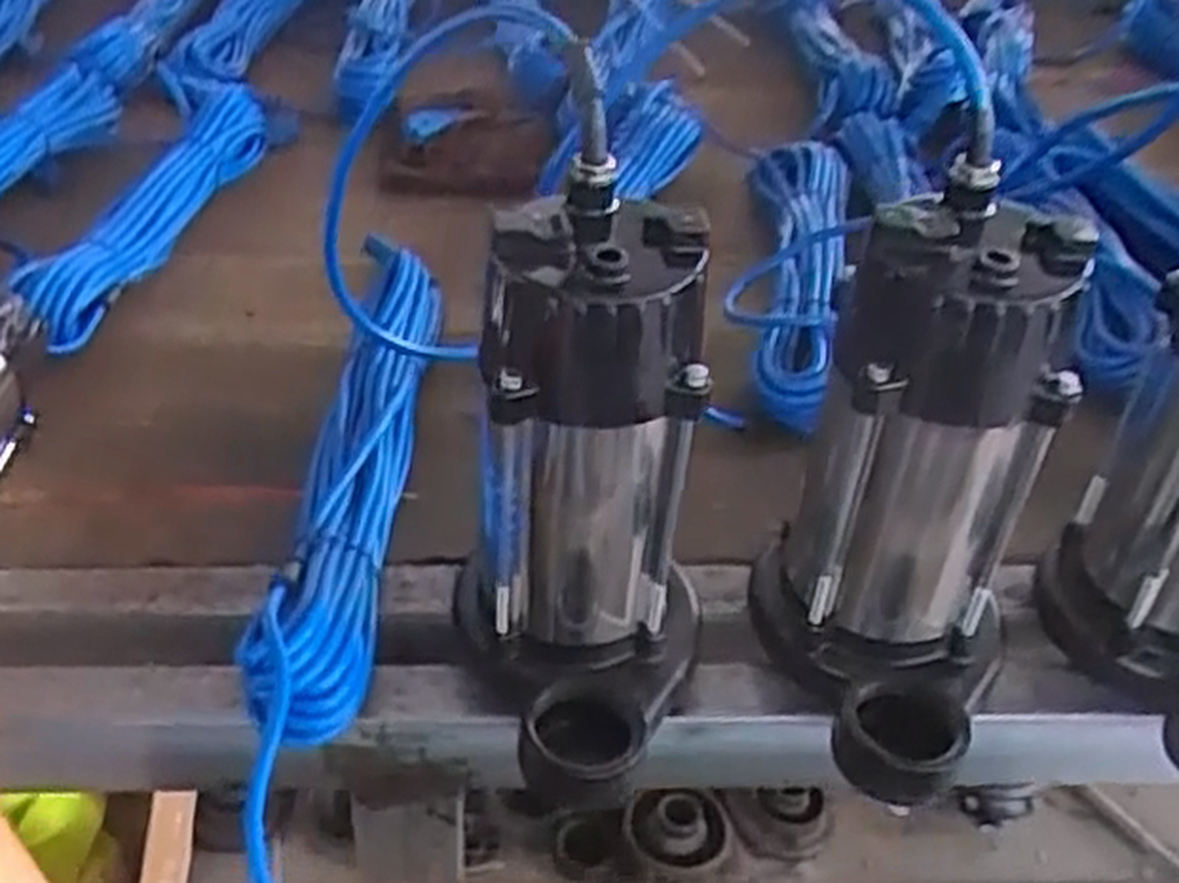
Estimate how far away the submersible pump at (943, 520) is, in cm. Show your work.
Edges: (1037, 210), (845, 780)
Real size ≈ 26.3 cm
Size in the image = √((1037 − 845)² + (780 − 210)²) = 601 px
Focal length ≈ 1210 px
Depth = focal length × real size ÷ size in the image = 1210 × 26.3 ÷ 601 = 53.0 cm
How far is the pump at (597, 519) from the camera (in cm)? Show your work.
Edges: (609, 159), (581, 807)
Real size ≈ 28.4 cm
Size in the image = √((609 − 581)² + (807 − 159)²) = 649 px
Depth = focal length × real size ÷ size in the image = 1210 × 28.4 ÷ 649 = 52.9 cm
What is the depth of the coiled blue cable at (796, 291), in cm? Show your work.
Edges: (798, 140), (798, 434)
Real size ≈ 21.0 cm
Size in the image = 434 − 140 = 294 px
Depth = focal length × real size ÷ size in the image = 1210 × 21.0 ÷ 294 = 86.4 cm
